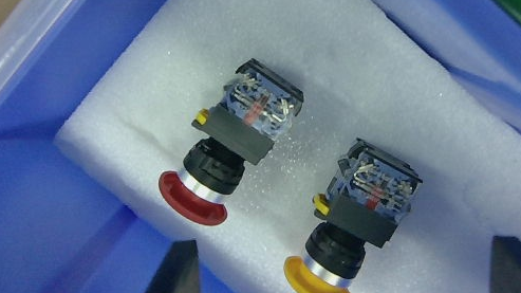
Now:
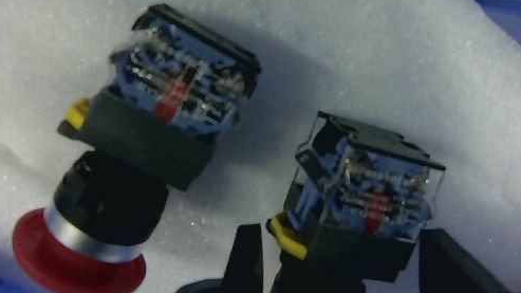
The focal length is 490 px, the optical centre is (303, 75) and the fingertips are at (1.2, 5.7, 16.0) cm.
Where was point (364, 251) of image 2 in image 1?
[365, 221]
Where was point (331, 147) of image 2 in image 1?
[356, 155]
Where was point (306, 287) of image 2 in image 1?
[324, 235]
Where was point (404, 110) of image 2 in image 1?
[395, 134]
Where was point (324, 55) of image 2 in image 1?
[345, 95]
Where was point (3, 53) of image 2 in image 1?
[160, 79]
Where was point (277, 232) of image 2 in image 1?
[316, 200]
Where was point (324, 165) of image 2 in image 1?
[351, 165]
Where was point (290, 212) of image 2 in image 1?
[327, 192]
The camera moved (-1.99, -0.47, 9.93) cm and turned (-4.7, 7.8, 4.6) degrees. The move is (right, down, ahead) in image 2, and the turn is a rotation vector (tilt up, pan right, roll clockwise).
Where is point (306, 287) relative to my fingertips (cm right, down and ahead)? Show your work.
In image 1: (324, 235)
Lens distortion: small
Without the rotation = (324, 235) rotated by (4.7, -7.8, -4.6) degrees = (268, 192)
Disparity in y = 192 - 287 = -95 px
Pixels from centre = 192 - 75 = 117 px
Depth = (focal length * move down - pixels from centre * move ahead) / disparity = (490 * (-0.47) - 117 * 9.93) / (-95) = (-230.3 - 1161.81) / (-95) = -1392.11 / (-95) = 14.7 cm
Right of the camera = (x - centre x) * depth / focal length = (306 - 303) * 14.7 / 490 = 0.1 cm
Down from the camera = (y - centre y) * depth / focal length = (287 - 75) * 14.7 / 490 = 6.4 cm
From the fingertips = (right, down, depth) - fingertips = (0.1, 6.4, 14.7) - (1.2, 5.7, 16.0) = (-1.1, 0.7, -1.3) cm
Between the fingers? yes
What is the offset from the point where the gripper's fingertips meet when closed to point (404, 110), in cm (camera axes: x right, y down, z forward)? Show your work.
In image 1: (395, 134)
Lens distortion: small
Without the rotation = (395, 134) rotated by (4.7, -7.8, -4.6) degrees = (330, 88)
Disparity in x = 330 - 404 = -74 px
Pixels from centre = 330 - 303 = 27 px
Depth = (focal length * move right - pixels from centre * move ahead) / disparity = (490 * (-1.99) - 27 * 9.93) / (-74) = (-975.1 - 268.11) / (-74) = -1243.21 / (-74) = 16.8 cm
Right of the camera = (x - centre x) * depth / focal length = (404 - 303) * 16.8 / 490 = 3.5 cm
Down from the camera = (y - centre y) * depth / focal length = (110 - 75) * 16.8 / 490 = 1.2 cm
From the fingertips = (right, down, depth) - fingertips = (3.5, 1.2, 16.8) - (1.2, 5.7, 16.0) = (2.3, -4.5, 0.8) cm
Between the fingers? no
